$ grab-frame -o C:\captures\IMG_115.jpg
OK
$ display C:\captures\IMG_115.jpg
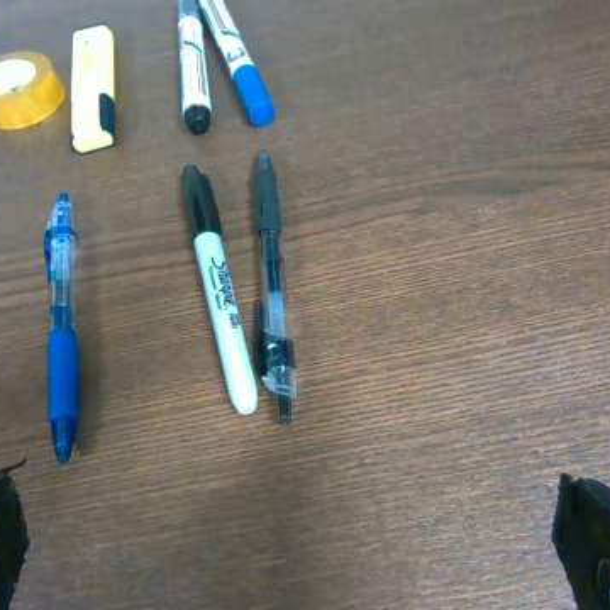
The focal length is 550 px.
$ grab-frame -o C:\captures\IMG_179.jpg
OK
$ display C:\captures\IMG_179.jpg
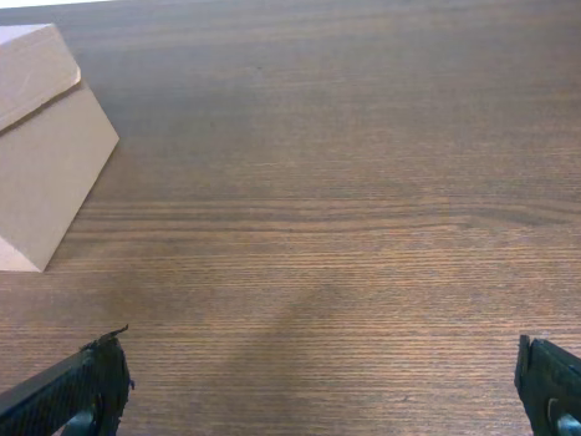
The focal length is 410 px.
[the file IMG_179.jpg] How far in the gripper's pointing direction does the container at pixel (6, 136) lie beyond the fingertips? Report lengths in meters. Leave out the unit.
0.155
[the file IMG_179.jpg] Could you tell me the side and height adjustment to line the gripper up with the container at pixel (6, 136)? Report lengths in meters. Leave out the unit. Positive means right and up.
(-0.186, 0.014)
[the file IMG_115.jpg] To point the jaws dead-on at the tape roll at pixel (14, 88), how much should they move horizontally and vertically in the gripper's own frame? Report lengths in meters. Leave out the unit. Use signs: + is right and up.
(-0.168, 0.052)
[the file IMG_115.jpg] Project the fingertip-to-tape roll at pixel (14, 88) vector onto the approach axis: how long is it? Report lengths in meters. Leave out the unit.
0.273
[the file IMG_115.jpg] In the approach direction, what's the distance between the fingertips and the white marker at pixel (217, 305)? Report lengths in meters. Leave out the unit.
0.132
